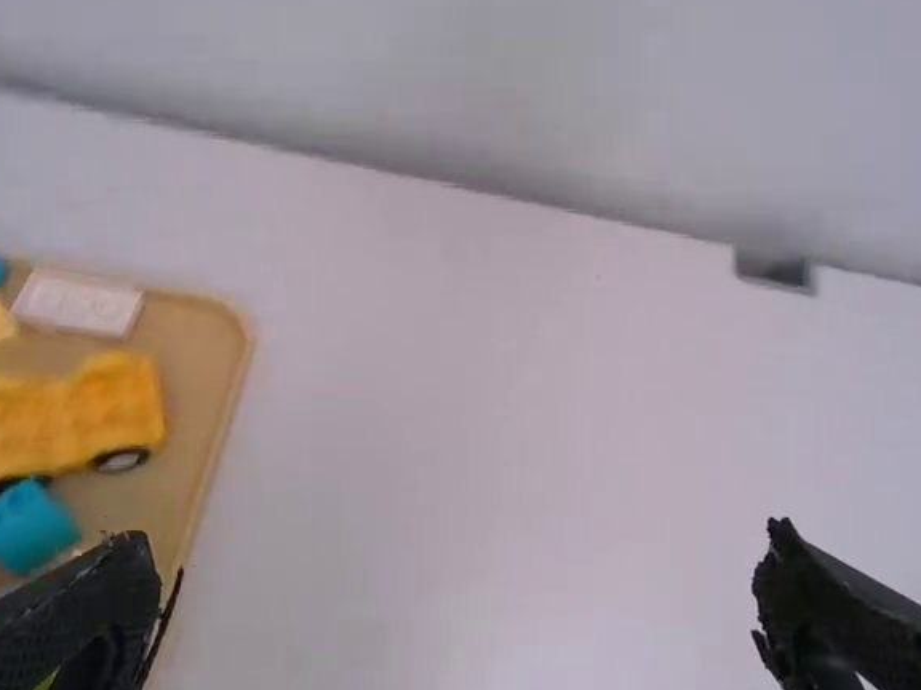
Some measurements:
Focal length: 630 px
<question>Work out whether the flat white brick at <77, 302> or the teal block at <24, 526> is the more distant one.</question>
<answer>The flat white brick.</answer>
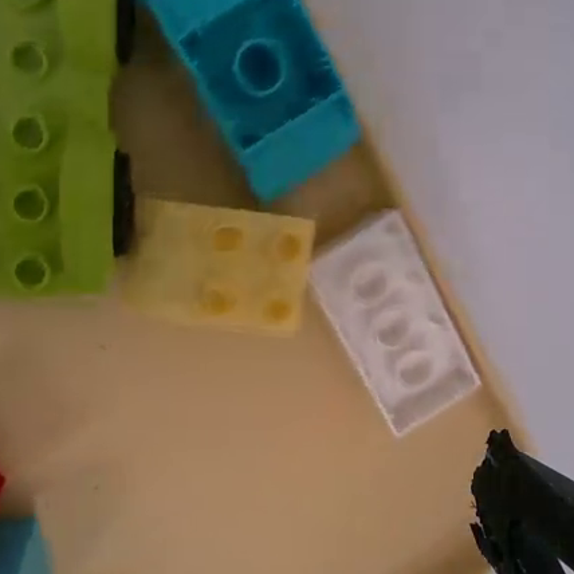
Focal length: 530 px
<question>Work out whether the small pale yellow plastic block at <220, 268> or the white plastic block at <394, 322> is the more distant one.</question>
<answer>The white plastic block.</answer>
